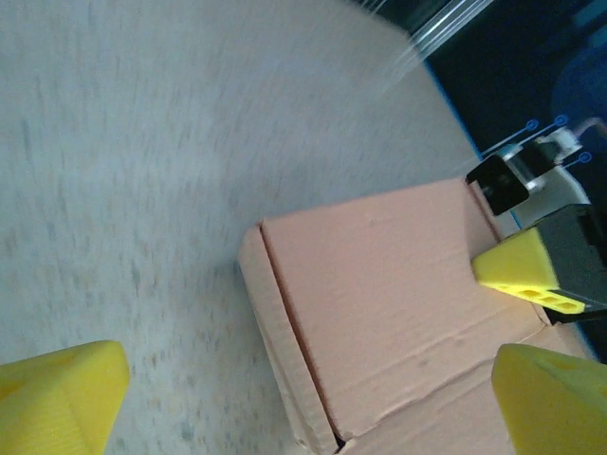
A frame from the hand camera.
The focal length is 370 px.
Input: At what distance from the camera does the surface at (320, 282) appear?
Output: 16.9 centimetres.
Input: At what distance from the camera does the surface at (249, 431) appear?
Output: 17.4 centimetres.
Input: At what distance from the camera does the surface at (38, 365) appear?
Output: 7.6 centimetres.
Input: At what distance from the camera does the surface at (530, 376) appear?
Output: 7.8 centimetres.
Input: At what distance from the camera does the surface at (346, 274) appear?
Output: 17.7 centimetres.
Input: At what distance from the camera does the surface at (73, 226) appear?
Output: 16.3 centimetres.
